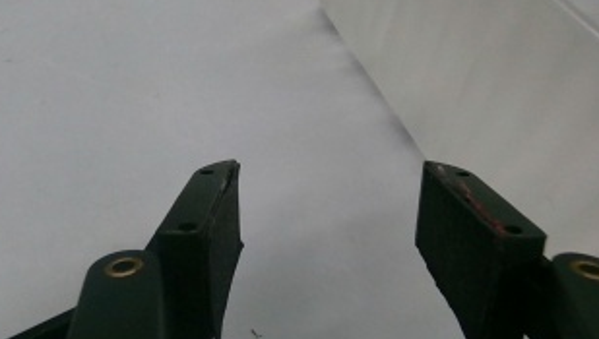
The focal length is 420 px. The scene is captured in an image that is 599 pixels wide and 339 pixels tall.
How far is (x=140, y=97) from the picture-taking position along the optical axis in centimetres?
19.9

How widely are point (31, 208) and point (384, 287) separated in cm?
13.9

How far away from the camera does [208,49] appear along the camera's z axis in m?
0.221

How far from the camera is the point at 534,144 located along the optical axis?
4.90 inches

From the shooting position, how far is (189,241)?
0.072 m

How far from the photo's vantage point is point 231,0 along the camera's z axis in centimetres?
24.6

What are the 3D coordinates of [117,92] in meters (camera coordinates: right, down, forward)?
(-0.088, -0.037, 0.200)

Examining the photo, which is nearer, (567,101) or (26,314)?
(567,101)

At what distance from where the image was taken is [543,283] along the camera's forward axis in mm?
69

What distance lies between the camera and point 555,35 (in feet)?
0.352

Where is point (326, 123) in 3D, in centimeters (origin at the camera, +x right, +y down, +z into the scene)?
(1.2, -2.2, 19.6)

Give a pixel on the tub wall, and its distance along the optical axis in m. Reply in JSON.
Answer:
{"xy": [499, 62], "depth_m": 0.128}

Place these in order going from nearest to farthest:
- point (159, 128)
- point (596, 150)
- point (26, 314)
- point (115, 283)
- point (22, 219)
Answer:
point (115, 283) → point (596, 150) → point (26, 314) → point (22, 219) → point (159, 128)

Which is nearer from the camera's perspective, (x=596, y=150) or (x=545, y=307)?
(x=545, y=307)

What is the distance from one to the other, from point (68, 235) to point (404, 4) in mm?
157

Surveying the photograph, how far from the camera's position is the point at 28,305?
141mm

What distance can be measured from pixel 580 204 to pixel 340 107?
0.365 feet
